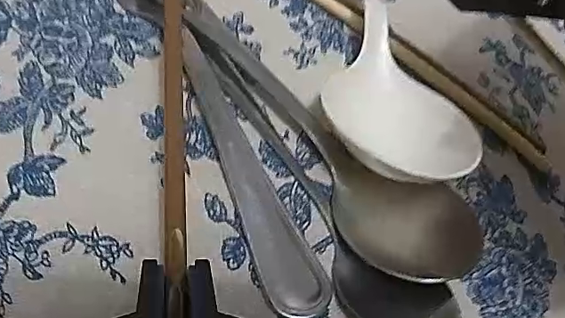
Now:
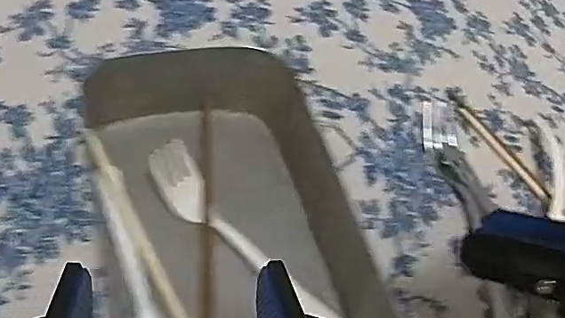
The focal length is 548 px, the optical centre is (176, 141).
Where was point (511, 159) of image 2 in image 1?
out of view
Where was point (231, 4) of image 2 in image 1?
out of view
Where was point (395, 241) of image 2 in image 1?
[20, 134]
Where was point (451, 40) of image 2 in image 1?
out of view
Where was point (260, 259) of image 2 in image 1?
out of view
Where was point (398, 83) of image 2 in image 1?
out of view
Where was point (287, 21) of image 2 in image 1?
out of view
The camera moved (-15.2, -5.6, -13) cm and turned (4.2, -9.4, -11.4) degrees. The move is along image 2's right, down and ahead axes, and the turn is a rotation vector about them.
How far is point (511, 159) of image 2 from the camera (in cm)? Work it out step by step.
In image 1: out of view, so can't triangulate
Depth ≈ 35.0 cm
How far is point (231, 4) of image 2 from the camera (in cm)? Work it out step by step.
In image 1: out of view, so can't triangulate
Depth ≈ 43.2 cm
